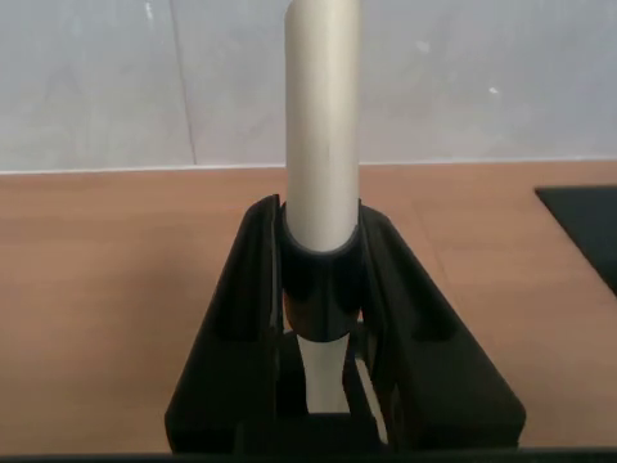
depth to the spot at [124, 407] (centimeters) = 37.5
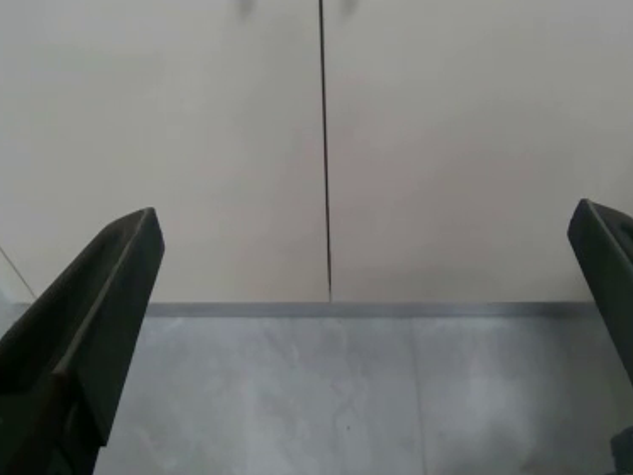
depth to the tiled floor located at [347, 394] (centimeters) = 82.6
